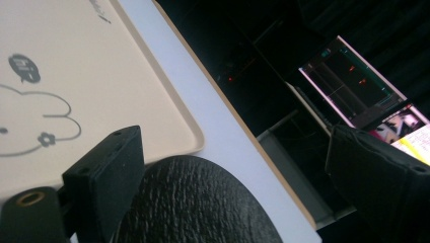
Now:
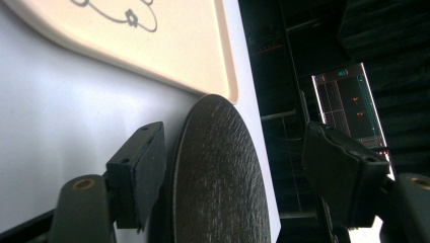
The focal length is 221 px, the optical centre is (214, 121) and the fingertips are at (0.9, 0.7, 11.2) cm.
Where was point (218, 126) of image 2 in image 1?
[181, 183]
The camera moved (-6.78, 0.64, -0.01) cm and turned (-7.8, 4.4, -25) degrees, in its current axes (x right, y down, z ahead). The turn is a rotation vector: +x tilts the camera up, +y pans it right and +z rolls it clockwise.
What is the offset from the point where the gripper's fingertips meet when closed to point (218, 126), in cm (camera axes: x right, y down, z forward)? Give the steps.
In image 1: (181, 183)
Lens distortion: small
Corrected for the turn = (181, 183) rotated by (7.8, -4.4, 25) degrees = (148, 130)
Shift in x = 148 - 218 = -70 px
Pixels from centre = 148 - 214 = -66 px
Depth = (focal length * move right - pixels from centre * move ahead) / shift = (221 * (-6.78) - (-66) * (-0.01)) / (-70) = (-1498.38 - 0.66) / (-70) = -1499.04 / (-70) = 21.4 cm
Right of the camera = (x - centre x) * depth / focal length = (218 - 214) * 21.4 / 221 = 0.4 cm
Down from the camera = (y - centre y) * depth / focal length = (126 - 121) * 21.4 / 221 = 0.5 cm
From the fingertips = (right, down, depth) - fingertips = (0.4, 0.5, 21.4) - (0.9, 0.7, 11.2) = (-0.5, -0.2, 10.2) cm
Between the fingers? no
